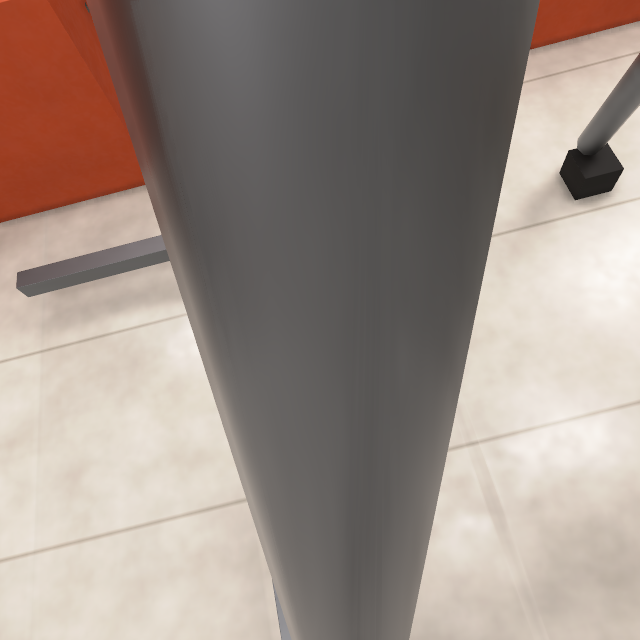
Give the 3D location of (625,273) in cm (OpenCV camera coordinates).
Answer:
(104.3, -15.9, 175.8)

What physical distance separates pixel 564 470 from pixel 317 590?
4.941 ft

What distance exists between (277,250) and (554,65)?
258.5cm

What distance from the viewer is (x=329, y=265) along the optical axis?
0.334ft

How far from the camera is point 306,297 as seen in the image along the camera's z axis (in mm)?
109

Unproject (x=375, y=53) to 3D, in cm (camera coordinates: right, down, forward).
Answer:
(0.8, -3.8, 7.4)

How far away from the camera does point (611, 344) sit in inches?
65.27

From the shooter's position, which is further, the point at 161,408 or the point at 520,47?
the point at 161,408

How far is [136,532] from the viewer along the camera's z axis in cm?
159.3

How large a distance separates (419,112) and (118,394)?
1889 mm

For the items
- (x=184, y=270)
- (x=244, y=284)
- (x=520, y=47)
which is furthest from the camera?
(x=184, y=270)

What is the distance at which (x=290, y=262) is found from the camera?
0.338 ft

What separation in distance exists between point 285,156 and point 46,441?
1.967 m

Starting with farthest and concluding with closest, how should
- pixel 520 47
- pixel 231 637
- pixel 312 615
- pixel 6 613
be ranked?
1. pixel 6 613
2. pixel 231 637
3. pixel 312 615
4. pixel 520 47

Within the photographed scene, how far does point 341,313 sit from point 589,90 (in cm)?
249.4

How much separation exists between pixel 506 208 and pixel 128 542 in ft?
5.681

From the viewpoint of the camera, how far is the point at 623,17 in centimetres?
223.2

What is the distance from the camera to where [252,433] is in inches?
5.90

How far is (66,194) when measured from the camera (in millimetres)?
2171

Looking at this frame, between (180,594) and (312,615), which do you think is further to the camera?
(180,594)

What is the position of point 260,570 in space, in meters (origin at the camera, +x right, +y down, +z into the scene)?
(-0.173, 0.730, 1.501)

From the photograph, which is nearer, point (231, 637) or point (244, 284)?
point (244, 284)

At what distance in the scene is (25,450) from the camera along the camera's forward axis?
175.8 cm
